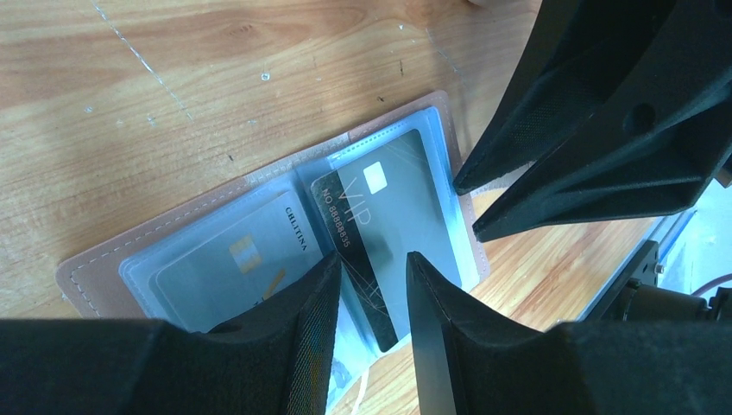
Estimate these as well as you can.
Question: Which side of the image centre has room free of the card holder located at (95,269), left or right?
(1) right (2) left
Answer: 1

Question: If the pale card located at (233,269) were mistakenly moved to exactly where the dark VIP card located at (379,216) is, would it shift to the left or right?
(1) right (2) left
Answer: 1

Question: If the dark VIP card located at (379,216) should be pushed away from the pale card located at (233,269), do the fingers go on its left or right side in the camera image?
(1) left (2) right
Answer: 1

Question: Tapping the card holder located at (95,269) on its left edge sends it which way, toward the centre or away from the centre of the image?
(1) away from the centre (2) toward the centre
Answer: 2

